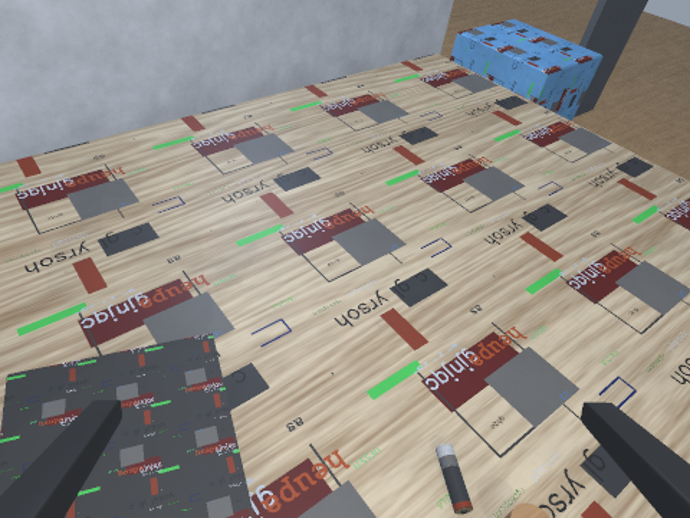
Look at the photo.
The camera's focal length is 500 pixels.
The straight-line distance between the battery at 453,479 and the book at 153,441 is 23.2 cm.
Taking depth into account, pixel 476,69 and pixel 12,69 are 118.2 cm apart.
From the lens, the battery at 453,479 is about 39.3 cm away.
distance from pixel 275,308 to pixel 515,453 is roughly 25.5 cm
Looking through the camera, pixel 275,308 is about 51.0 cm away.
